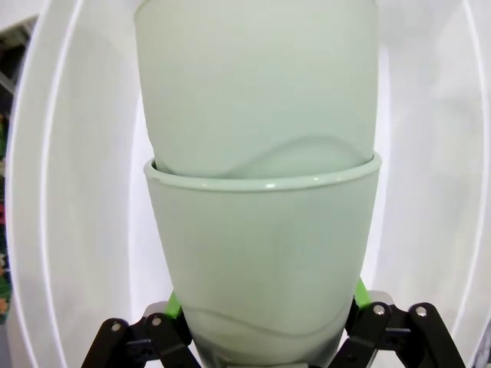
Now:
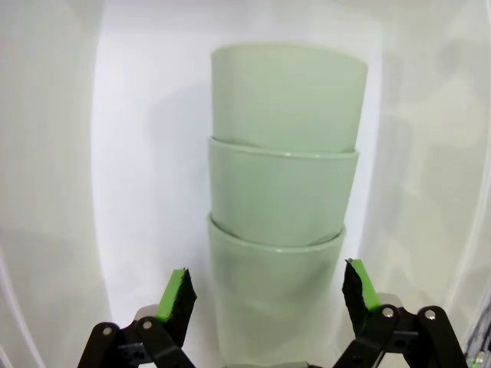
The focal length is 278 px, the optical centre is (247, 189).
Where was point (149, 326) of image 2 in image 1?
on the gripper
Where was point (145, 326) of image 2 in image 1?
on the gripper
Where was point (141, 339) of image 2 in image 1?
on the gripper
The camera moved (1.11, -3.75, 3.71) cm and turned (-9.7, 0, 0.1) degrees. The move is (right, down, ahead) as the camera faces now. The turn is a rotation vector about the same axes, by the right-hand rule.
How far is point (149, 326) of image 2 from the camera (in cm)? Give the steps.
In image 1: it moves with the camera, so can't triangulate
Estimated depth ≈ 8.9 cm
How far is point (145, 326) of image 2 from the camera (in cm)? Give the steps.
In image 1: it moves with the camera, so can't triangulate
Estimated depth ≈ 8.9 cm
